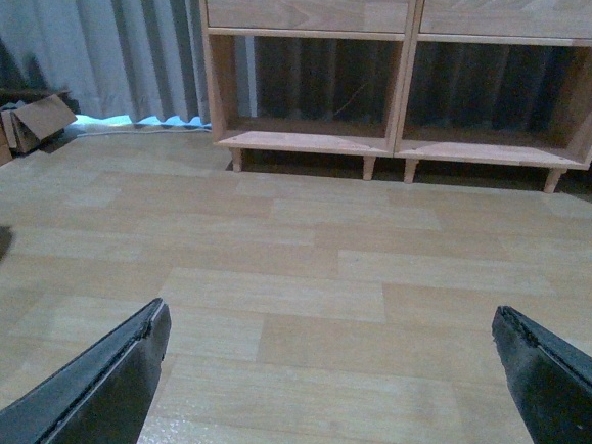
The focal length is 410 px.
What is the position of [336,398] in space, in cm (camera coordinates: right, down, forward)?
(6.7, 29.1, 66.4)

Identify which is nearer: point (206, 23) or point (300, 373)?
point (300, 373)

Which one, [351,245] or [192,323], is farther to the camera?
[351,245]

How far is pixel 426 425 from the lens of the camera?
2.045 ft

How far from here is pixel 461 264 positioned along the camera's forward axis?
3.228 ft

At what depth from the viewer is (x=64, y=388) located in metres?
0.069

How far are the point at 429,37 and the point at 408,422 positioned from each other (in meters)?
1.033

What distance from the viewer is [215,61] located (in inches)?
51.42

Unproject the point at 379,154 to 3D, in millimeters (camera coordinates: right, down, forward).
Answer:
(288, -230, 1410)

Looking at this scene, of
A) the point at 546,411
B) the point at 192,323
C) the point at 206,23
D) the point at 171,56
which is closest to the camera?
the point at 546,411

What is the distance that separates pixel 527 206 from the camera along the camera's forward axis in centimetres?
125.9

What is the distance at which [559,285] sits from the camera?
924 mm

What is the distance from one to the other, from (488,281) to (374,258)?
10.34 inches

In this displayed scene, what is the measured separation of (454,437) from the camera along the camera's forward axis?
0.607m

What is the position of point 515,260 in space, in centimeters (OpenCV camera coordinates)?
(54.5, 9.5, 100.6)

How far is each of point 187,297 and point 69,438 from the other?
32.78 inches

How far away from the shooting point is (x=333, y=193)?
130.0 cm

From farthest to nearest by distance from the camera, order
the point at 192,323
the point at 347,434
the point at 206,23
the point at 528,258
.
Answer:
the point at 206,23, the point at 528,258, the point at 192,323, the point at 347,434

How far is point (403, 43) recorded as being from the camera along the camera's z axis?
47.80 inches

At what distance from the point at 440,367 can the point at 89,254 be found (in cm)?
83.0

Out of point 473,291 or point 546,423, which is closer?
point 546,423

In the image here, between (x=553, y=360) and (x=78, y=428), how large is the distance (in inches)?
3.49

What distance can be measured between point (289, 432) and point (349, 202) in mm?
766
